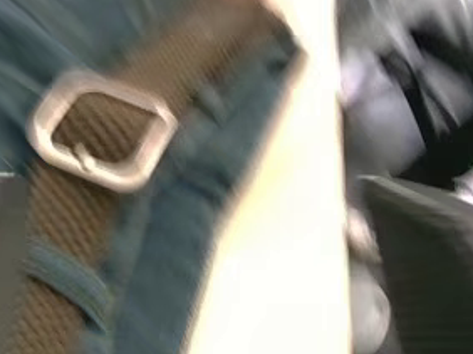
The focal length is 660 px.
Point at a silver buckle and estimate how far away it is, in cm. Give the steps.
Position in the image: (123, 177)
Endpoints: (39, 105), (162, 155)
Span in the image = √((162 − 39)² + (155 − 105)²) = 133 px
Physical span ≈ 4.7 cm
Distance from the camera = focal length × physical span / span in the image = 660 × 4.7 / 133 = 23.3 cm
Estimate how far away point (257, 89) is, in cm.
34.1
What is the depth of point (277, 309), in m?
0.27
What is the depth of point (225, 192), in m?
0.28
